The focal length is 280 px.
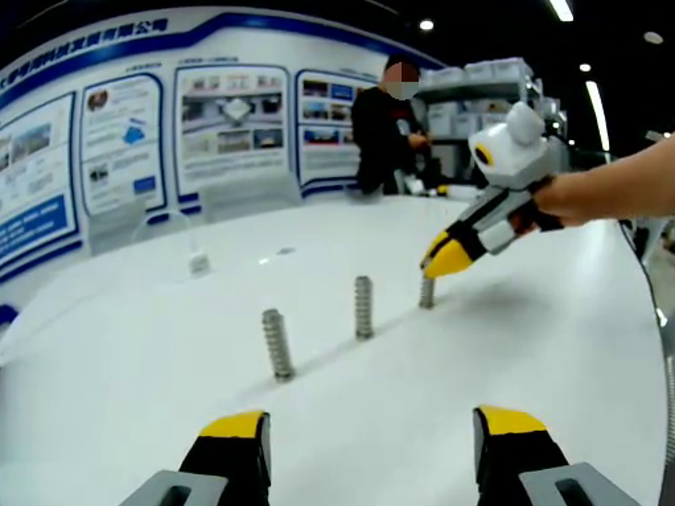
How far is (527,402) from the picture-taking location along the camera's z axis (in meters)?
0.144

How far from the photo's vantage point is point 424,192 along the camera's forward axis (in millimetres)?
1388

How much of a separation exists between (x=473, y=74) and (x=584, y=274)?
8.583 feet

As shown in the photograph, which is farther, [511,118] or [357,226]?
[357,226]

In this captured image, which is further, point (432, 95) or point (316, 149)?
point (432, 95)

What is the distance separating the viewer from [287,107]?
83.72 inches

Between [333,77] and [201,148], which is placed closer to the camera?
[201,148]

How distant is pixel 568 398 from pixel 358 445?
160 millimetres

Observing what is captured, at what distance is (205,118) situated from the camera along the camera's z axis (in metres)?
1.778

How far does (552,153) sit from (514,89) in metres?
2.582

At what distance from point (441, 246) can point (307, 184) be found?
7.362ft

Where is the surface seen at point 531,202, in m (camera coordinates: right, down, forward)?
(0.176, -0.051, 0.211)

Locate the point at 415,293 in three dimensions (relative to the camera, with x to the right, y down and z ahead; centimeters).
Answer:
(9.4, 4.9, 32.7)

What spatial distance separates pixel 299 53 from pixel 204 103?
942 millimetres

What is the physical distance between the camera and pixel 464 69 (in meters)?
2.138

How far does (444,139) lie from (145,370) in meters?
2.883

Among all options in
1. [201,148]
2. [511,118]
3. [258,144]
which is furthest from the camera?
[258,144]

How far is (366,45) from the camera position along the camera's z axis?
2.342 meters

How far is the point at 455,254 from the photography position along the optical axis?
25.0 cm

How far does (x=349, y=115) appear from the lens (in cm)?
247.3

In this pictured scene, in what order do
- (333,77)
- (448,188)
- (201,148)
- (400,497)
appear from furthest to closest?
(333,77)
(201,148)
(448,188)
(400,497)

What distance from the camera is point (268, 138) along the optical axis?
2112mm

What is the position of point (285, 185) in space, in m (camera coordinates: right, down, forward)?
(-0.224, -0.291, 1.176)
